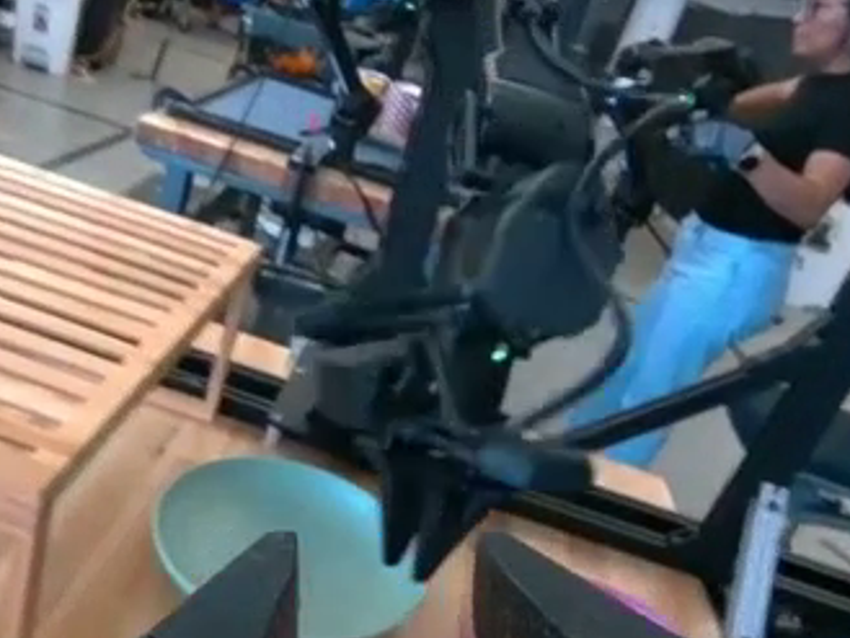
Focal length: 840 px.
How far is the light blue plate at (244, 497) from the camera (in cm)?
60.5
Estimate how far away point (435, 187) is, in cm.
67.1
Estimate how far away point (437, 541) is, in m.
0.474
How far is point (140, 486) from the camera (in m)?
0.661
